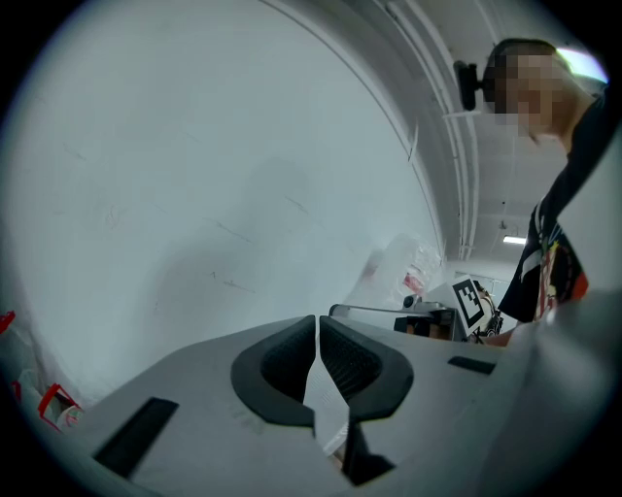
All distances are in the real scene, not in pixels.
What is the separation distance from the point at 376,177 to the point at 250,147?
1.886 feet

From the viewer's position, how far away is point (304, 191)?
1.462ft

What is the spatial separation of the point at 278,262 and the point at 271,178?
0.801 feet

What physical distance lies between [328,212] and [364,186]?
0.802ft

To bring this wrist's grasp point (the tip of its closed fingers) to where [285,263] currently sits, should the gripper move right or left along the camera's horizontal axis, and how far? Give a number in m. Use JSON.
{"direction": "left", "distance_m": 0.085}

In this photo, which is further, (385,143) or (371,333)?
(385,143)

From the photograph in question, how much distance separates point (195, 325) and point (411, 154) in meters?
1.480

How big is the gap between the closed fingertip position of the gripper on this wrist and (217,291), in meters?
0.340

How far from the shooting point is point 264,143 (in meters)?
0.362

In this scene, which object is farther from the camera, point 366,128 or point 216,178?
point 366,128

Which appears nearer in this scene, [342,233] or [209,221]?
[209,221]

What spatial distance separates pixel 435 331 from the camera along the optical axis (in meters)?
0.118

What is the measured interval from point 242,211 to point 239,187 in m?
0.062

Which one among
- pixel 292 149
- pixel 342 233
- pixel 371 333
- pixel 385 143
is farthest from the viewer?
pixel 385 143

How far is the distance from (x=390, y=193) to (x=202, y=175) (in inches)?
32.32

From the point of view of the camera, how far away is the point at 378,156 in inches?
25.34

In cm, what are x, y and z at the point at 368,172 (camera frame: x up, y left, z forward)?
(34.7, -26.5, 60.8)

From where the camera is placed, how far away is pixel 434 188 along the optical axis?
1143 millimetres

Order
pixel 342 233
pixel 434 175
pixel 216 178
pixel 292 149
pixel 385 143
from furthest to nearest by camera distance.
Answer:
pixel 434 175, pixel 385 143, pixel 342 233, pixel 292 149, pixel 216 178

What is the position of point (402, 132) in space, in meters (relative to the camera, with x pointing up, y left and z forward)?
(0.808, -0.642, 0.771)

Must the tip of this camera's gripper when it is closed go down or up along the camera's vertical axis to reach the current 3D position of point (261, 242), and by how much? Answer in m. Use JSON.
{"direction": "up", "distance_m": 0.068}

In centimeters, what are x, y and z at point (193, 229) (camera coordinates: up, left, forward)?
(4.2, 27.8, 29.3)

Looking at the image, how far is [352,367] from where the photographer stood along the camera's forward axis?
0.237 feet

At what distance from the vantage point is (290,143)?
0.403 meters

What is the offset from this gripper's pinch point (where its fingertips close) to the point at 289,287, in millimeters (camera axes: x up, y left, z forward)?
(-72, 76, 332)

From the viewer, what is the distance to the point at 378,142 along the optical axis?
2.113 ft

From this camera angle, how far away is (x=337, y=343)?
85 millimetres
